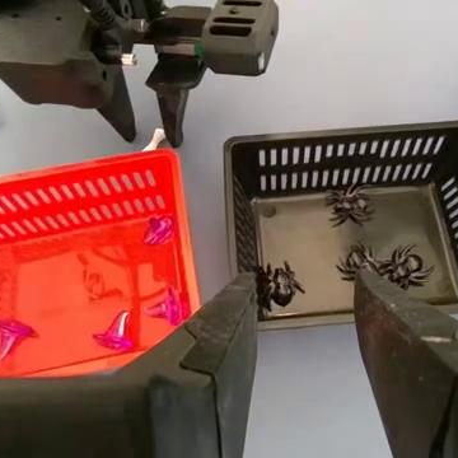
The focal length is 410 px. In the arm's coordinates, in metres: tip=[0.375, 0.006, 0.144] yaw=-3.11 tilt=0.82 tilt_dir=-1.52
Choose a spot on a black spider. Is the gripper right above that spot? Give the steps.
Black spider: pixel (276, 283)
Going straight down, the gripper lands at: (288, 375)
Gap right in the image ≈ -0.005 m
Gap up in the image ≈ 0.055 m
Image right, in the arm's axes = (cos(yaw), sin(yaw)) = (cos(-3.11), sin(-3.11)) = (-1.000, -0.032)
Image up, in the arm's axes = (-sin(yaw), cos(yaw)) = (0.032, -1.000)
Move = gap right × image right + gap up × image up = -0.005 × (-1.000, -0.032) + 0.055 × (0.032, -1.000) = (0.007, -0.055) m
New position = tip + move = (0.375, 0.006) + (0.007, -0.055) = (0.382, -0.049) m
Length of the move = √(0.007² + (-0.055)²) = 0.055 m
Lined up (within 0.02 m)? 0.055 ≥ 0.02, so no
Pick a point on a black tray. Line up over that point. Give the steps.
Black tray: pixel (375, 223)
Going straight down, the gripper lands at: (288, 375)
Gap right in the image ≈ 0.061 m
Gap up in the image ≈ 0.096 m
Image right, in the arm's axes = (cos(yaw), sin(yaw)) = (cos(-3.11), sin(-3.11)) = (-1.000, -0.032)
Image up, in the arm's axes = (-sin(yaw), cos(yaw)) = (0.032, -1.000)
Move = gap right × image right + gap up × image up = 0.061 × (-1.000, -0.032) + 0.096 × (0.032, -1.000) = (-0.058, -0.098) m
New position = tip + move = (0.375, 0.006) + (-0.058, -0.098) = (0.317, -0.092) m
Length of the move = √((-0.058)² + (-0.098)²) = 0.114 m
Lined up before moving (within 0.02 m)? 0.114 ≥ 0.02, so no
